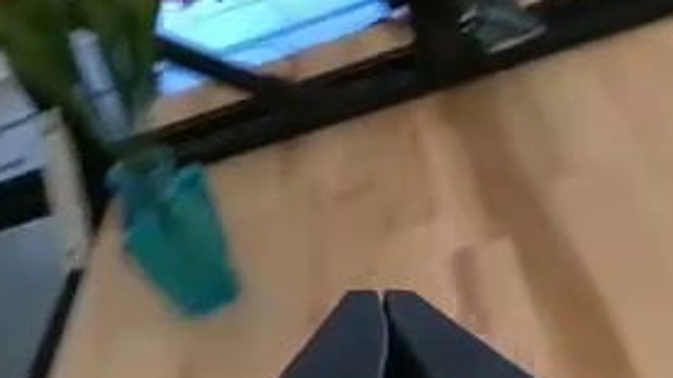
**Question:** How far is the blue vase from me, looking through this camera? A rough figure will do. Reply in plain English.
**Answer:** The distance from the camera to the blue vase is 54cm.

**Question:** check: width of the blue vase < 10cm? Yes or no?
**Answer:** Yes

